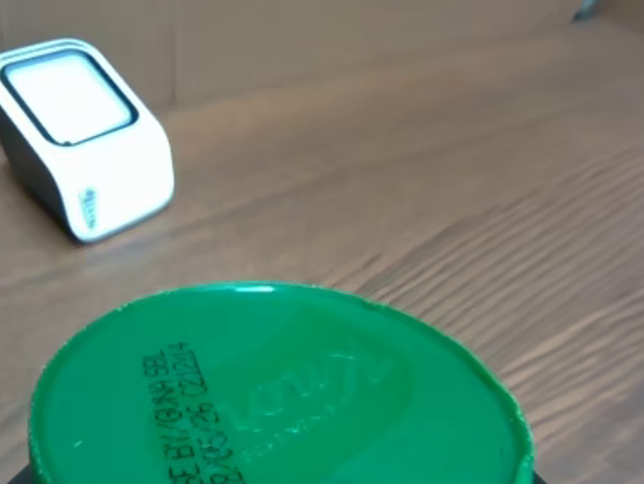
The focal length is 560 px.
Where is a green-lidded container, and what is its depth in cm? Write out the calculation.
Location: (283, 453)
Edge pixels: (30, 440), (531, 440)
Span in the image = 531 - 30 = 501 px
Physical span ≈ 6.5 cm
Depth = focal length * physical span / span in the image = 560 * 6.5 / 501 = 7.3 cm
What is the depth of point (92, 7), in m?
0.442
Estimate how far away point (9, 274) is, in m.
0.368
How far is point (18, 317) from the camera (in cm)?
34.5
